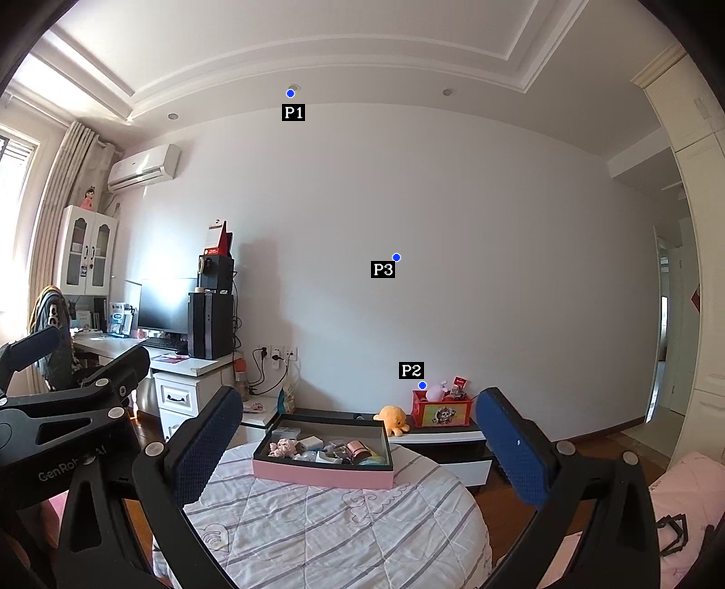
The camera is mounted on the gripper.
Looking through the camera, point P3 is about one hundred sixty-eight centimetres away.
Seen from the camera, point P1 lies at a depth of one hundred fifty-five centimetres.
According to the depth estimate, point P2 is one hundred sixty-six centimetres from the camera.
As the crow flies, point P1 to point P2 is two hundred twenty-five centimetres.
